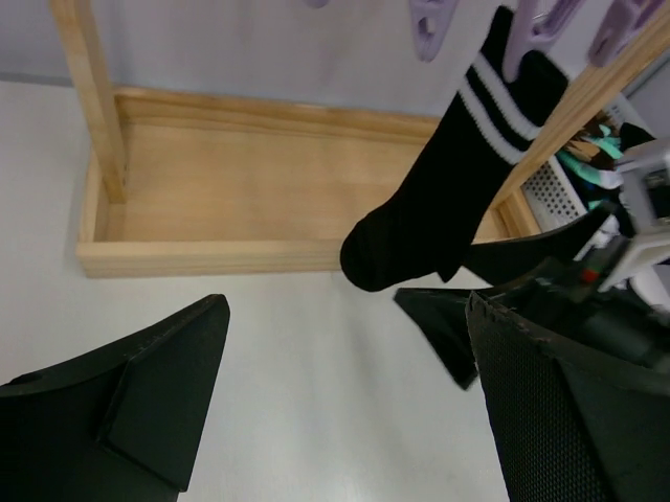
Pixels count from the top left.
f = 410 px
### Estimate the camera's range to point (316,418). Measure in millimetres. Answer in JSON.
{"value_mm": 417}

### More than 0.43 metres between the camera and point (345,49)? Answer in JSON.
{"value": true}

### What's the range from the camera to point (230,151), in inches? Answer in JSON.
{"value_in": 21.7}

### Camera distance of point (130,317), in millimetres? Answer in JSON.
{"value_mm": 416}

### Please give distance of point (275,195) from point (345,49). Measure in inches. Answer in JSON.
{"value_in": 9.9}

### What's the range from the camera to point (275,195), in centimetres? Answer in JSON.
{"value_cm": 53.8}

